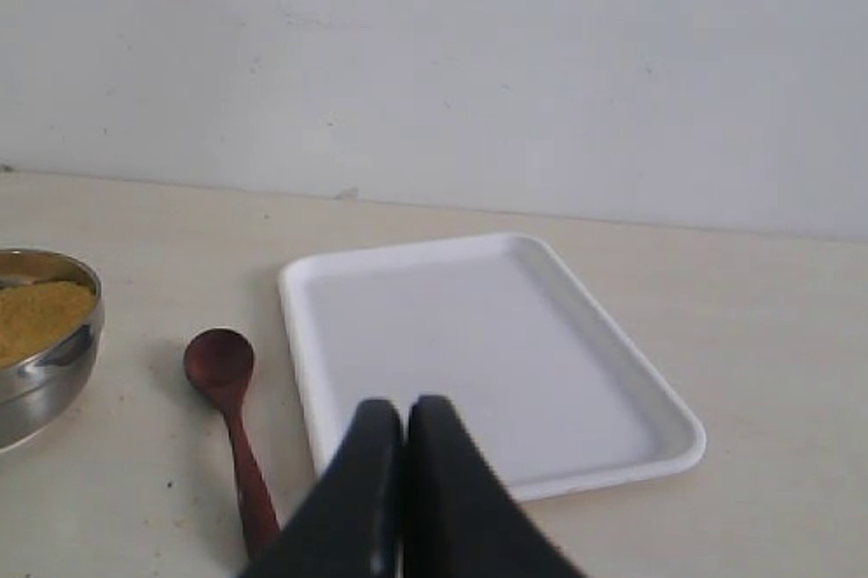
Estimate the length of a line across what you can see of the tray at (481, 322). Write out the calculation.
Real size ≈ 20.1 cm
Edges: (301, 391), (639, 351)
Apparent size = √((639 - 301)² + (391 - 351)²) = 340 px
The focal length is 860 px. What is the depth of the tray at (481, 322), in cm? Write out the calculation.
Distance = focal length · real size / apparent size = 860 · 20.1 / 340 = 50.8 cm
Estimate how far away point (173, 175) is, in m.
0.77
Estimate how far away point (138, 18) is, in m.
0.71
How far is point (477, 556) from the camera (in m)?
0.08
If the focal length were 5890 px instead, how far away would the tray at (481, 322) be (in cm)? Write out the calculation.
Distance = focal length · real size / apparent size = 5890 · 20.1 / 340 = 348.2 cm
